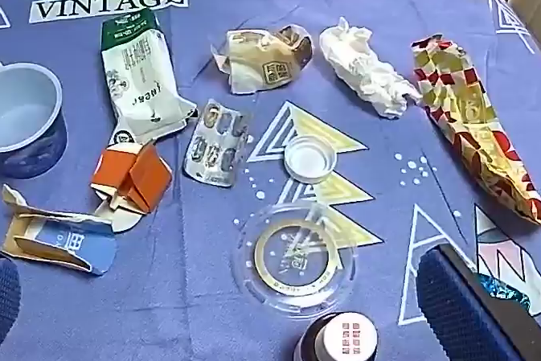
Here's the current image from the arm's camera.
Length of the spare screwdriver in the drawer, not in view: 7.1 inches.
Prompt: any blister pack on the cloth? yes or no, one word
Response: Yes

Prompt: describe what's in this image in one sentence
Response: Assorted wrappers, small cartons, a blister pack and plastic lids are spread out on a purple-blue cloth with triangle patterns.

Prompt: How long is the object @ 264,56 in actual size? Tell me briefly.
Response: Somewhere around 8.2 centimetres.

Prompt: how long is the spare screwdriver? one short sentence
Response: The spare screwdriver is 7.1 inches long.

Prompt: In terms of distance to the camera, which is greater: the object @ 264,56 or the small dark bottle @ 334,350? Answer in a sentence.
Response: That's the object @ 264,56.

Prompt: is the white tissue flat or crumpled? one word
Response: Crumpled

